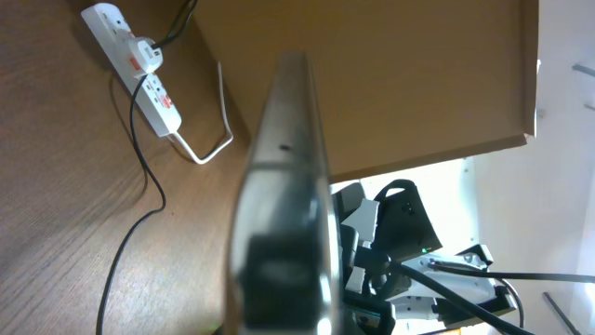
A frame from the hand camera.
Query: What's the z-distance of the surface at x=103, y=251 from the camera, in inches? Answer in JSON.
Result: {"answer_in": 13.8}
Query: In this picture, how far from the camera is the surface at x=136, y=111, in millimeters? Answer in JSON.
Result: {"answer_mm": 472}
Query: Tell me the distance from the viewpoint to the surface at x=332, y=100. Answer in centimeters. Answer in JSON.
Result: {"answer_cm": 85.2}
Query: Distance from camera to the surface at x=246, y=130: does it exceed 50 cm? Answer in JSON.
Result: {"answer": true}
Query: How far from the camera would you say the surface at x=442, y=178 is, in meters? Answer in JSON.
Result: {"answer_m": 2.814}
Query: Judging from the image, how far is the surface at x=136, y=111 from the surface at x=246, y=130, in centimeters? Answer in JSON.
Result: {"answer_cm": 46.8}
